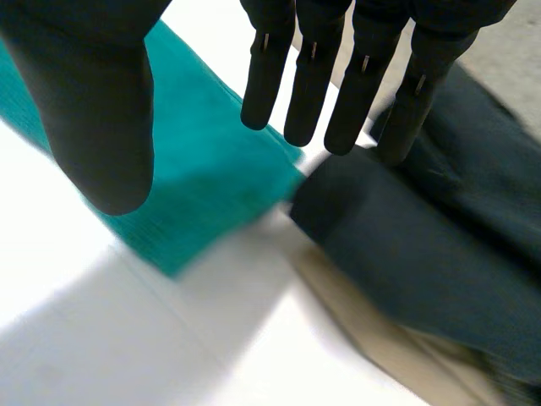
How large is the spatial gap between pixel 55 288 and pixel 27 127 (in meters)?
0.093

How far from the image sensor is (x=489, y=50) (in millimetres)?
497

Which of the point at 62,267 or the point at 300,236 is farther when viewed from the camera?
the point at 300,236

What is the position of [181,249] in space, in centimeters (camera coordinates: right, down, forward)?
(-4.9, 2.8, 18.8)

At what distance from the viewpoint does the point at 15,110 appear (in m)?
0.179

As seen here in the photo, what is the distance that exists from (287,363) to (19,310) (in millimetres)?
129

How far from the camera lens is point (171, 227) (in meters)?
0.192

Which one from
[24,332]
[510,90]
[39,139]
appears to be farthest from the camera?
[510,90]

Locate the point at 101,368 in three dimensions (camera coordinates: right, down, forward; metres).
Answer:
(-0.067, 0.067, 0.132)

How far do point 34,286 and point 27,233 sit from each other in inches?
1.03

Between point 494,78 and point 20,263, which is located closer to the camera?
point 20,263

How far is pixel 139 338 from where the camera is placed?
0.482 feet

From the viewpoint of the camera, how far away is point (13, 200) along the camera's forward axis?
15.3 centimetres

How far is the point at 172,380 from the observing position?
0.144 meters

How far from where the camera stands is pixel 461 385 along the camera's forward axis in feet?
0.704

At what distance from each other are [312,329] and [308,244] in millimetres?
65

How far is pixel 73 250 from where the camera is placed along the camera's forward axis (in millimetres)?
154

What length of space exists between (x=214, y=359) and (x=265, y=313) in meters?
0.044

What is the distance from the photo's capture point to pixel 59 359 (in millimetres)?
126

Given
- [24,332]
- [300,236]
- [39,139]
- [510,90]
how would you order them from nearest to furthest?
[24,332] → [39,139] → [300,236] → [510,90]

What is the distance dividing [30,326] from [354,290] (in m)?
0.174

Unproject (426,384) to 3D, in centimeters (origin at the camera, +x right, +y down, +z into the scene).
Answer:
(10.4, 12.1, 21.6)

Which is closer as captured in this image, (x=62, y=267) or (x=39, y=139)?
(x=62, y=267)
